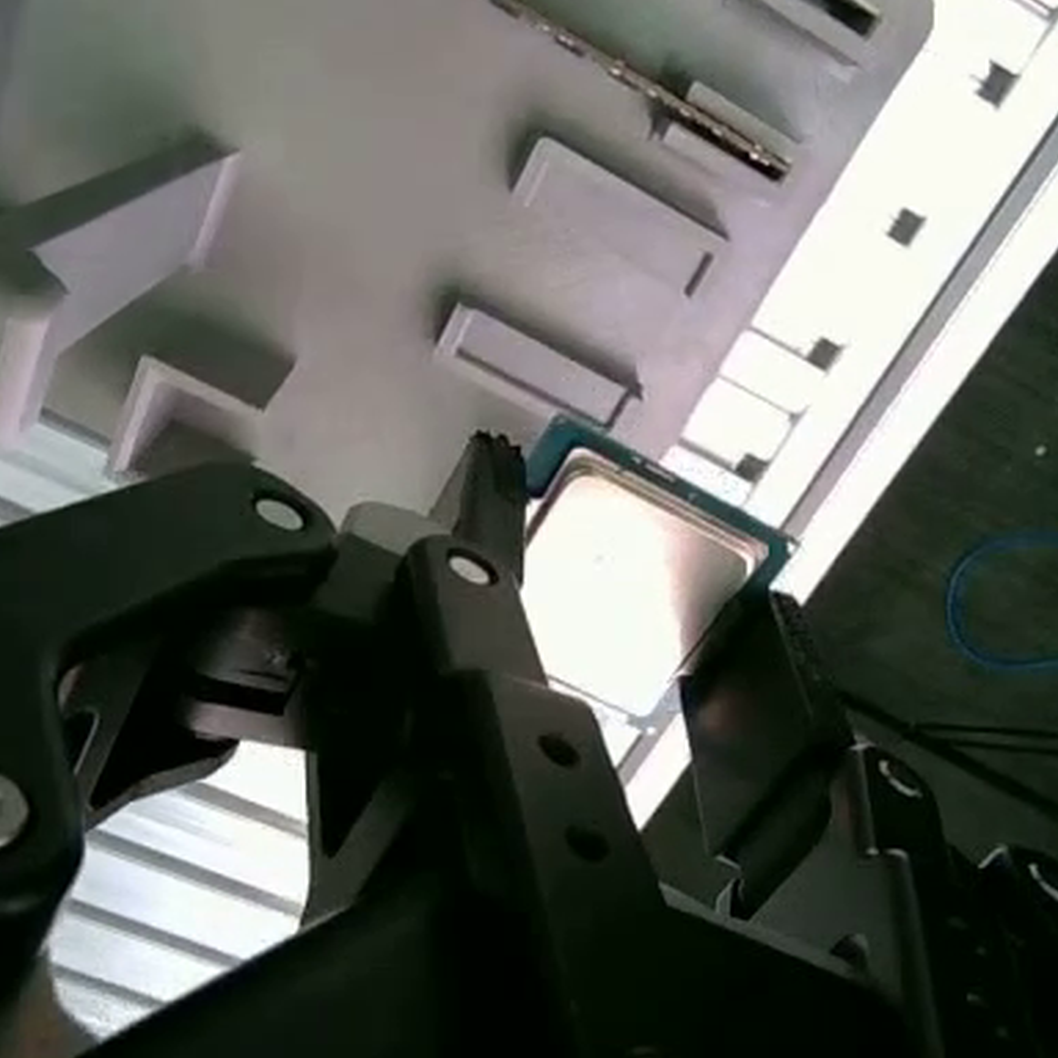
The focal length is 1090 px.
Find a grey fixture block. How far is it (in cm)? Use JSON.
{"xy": [563, 185], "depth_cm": 27.5}
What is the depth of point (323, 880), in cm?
10.1
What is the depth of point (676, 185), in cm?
28.3
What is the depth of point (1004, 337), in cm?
115.2
